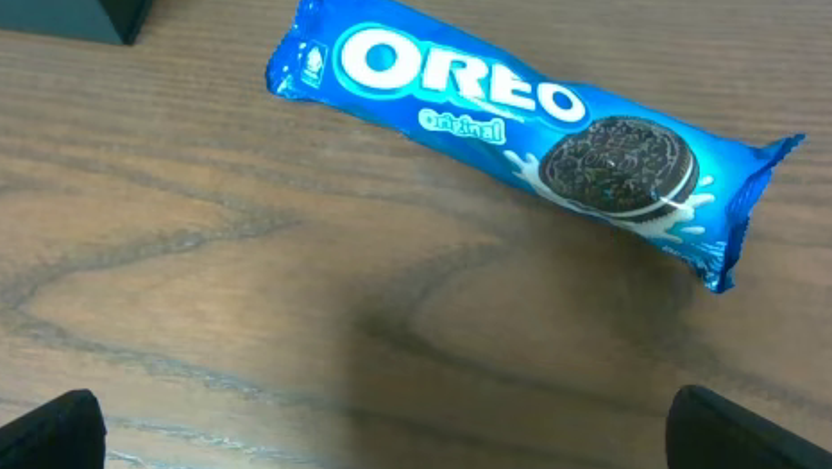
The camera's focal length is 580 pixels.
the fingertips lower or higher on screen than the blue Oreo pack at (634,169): lower
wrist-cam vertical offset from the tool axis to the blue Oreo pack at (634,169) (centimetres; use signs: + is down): -0.9
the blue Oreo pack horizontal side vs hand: right
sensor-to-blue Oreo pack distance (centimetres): 18.5
